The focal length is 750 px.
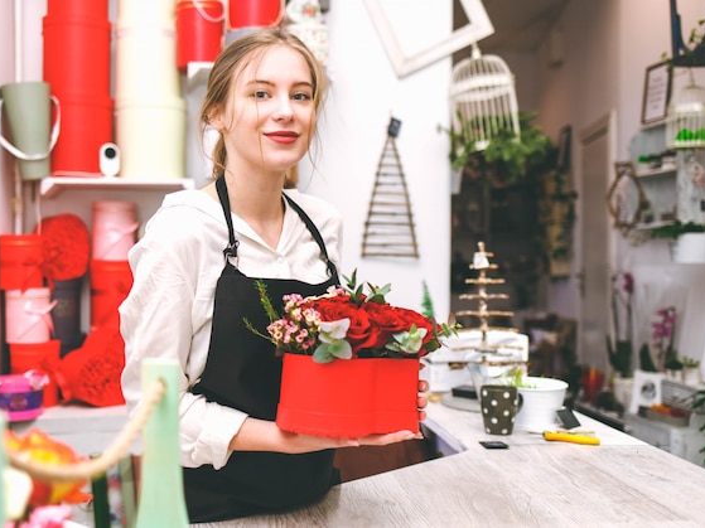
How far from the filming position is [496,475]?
1501mm

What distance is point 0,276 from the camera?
8.48ft

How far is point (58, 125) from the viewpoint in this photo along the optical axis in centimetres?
267

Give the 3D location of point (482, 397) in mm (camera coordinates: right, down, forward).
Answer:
(323, 333, 1871)

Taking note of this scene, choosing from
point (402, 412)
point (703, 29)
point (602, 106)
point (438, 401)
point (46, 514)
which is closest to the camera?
point (46, 514)

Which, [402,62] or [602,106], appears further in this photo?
[602,106]

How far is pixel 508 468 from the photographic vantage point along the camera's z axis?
1.56m

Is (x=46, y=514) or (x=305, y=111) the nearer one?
(x=46, y=514)

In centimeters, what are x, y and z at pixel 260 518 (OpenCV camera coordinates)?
(-16, 44, 128)

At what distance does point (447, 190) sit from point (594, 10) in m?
3.71

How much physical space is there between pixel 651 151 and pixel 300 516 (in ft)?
13.7

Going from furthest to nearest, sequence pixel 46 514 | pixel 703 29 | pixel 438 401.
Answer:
pixel 703 29 → pixel 438 401 → pixel 46 514

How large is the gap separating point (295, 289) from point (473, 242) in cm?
666

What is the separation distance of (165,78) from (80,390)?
117 cm

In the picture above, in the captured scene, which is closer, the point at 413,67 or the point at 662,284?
the point at 413,67

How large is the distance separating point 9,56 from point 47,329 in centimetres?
102

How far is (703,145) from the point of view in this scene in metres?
3.81

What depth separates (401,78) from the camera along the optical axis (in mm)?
3067

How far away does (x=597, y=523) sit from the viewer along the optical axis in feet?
4.03

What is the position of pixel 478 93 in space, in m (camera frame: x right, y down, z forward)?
(0.52, -0.70, 3.09)

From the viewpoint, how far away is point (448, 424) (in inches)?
77.8

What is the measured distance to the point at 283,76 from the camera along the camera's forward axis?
132cm

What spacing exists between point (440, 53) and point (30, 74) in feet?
5.30
